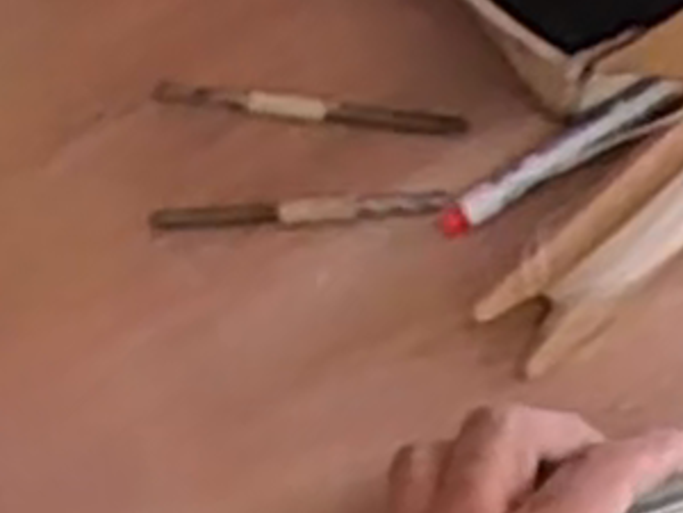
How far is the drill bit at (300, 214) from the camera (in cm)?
57.6
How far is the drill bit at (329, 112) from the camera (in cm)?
57.4
